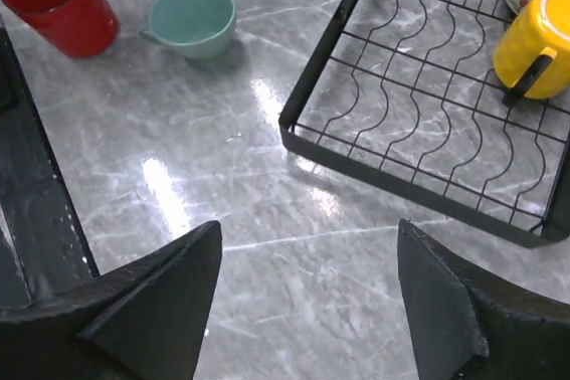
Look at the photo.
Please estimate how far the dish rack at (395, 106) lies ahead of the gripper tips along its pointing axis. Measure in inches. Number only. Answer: 10.9
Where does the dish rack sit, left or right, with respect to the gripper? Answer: right
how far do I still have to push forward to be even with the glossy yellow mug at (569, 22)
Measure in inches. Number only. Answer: 10.3
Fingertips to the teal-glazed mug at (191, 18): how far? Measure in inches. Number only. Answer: 16.2
